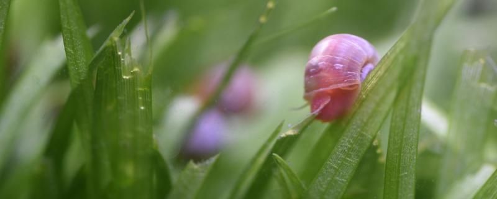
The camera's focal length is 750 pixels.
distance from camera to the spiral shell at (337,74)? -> ~0.124 m
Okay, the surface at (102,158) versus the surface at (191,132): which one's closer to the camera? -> the surface at (102,158)
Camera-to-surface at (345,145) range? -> ~0.117 m
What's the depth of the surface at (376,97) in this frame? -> ~0.116 m
